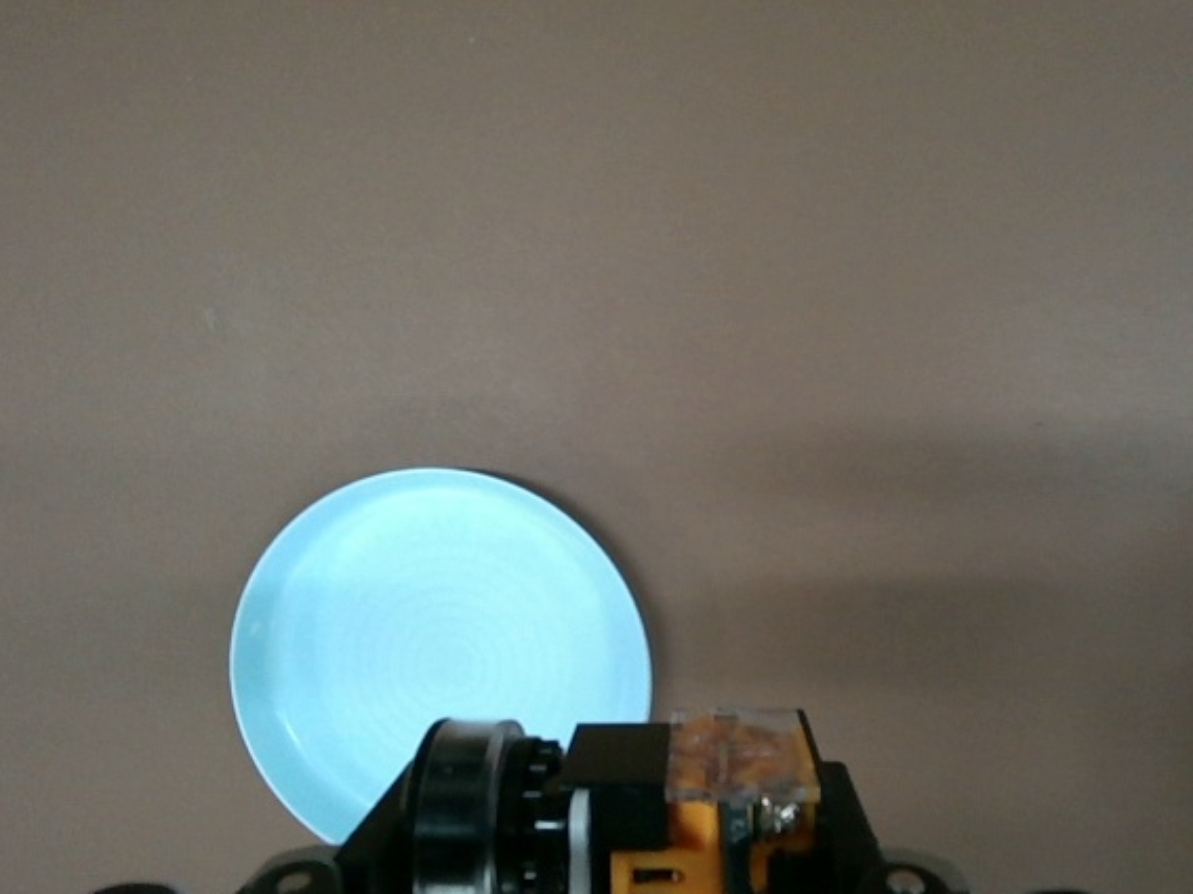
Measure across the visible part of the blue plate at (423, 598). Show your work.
Actual span ≈ 17.9 cm
Edge pixels: (233, 706), (607, 558)
Span in pixels = sqrt((607 - 233)^2 + (706 - 558)^2) = 402 px
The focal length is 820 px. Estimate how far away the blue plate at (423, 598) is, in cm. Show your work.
Depth = focal length * actual span / span in pixels = 820 * 17.9 / 402 = 36.5 cm
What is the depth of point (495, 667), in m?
0.365
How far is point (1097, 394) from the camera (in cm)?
35.5
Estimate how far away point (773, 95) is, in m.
0.342
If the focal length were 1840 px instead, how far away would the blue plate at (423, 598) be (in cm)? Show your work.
Depth = focal length * actual span / span in pixels = 1840 * 17.9 / 402 = 81.9 cm
